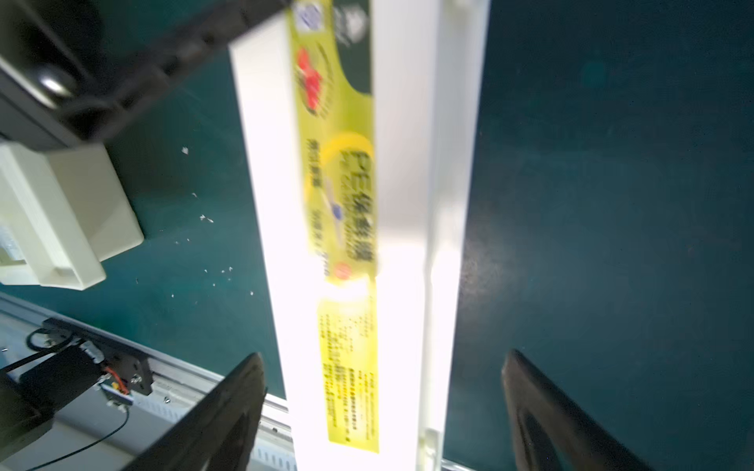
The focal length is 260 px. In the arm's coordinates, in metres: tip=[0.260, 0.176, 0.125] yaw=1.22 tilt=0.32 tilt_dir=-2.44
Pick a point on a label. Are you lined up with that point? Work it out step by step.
Label: at (331, 56)
Spot straight below the gripper: (421, 248)
Offset right in the image ≈ -0.028 m
Offset up in the image ≈ 0.104 m
Image right, in the arm's axes = (cos(yaw), sin(yaw)) = (cos(1.22), sin(1.22)) = (0.344, 0.939)
Image up, in the arm's axes = (-sin(yaw), cos(yaw)) = (-0.939, 0.344)
Move = offset right · image right + offset up · image up = -0.028 · (0.344, 0.939) + 0.104 · (-0.939, 0.344) = (-0.107, 0.009) m
Goal = tip + move = (0.260, 0.176) + (-0.107, 0.009) = (0.153, 0.185) m
Length of the move = √((-0.107)² + 0.009²) = 0.107 m
Lined up (within 0.02 m)? 0.107 ≥ 0.02, so no
